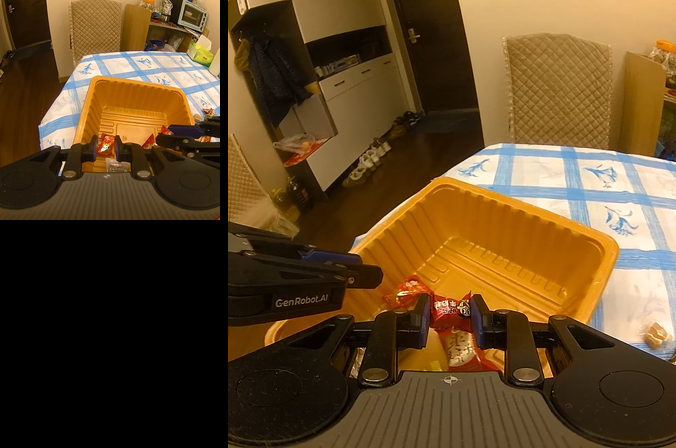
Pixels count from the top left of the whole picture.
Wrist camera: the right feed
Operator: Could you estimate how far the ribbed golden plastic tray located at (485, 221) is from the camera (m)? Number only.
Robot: 0.27
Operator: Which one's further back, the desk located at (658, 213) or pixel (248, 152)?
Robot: pixel (248, 152)
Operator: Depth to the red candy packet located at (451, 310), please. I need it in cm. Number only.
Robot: 13
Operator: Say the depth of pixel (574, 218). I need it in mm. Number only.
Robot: 302
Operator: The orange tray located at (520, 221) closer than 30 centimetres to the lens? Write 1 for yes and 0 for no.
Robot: 1
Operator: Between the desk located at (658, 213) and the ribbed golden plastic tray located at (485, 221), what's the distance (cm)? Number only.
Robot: 26
